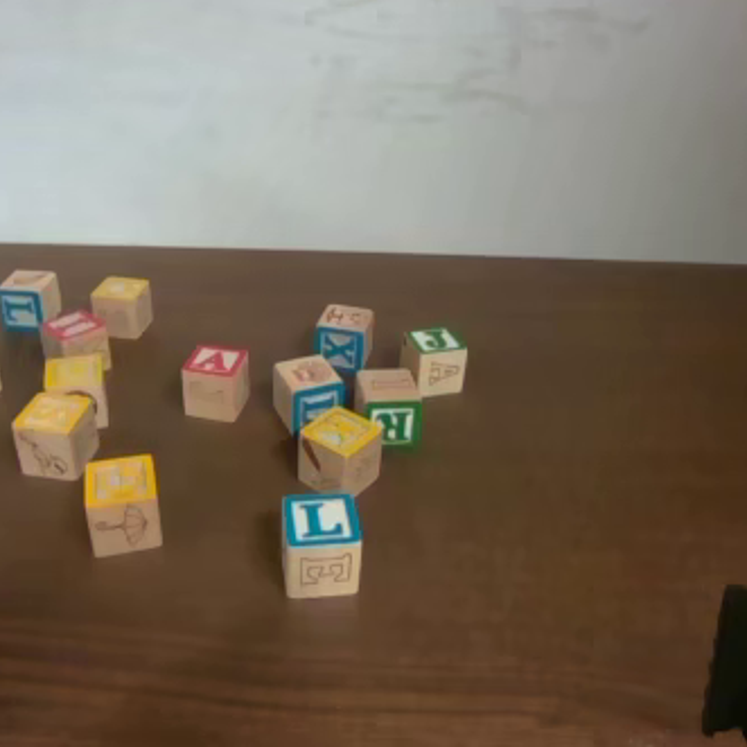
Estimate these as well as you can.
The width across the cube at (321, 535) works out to 3.2 cm.
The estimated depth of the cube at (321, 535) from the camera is 29.7 cm.
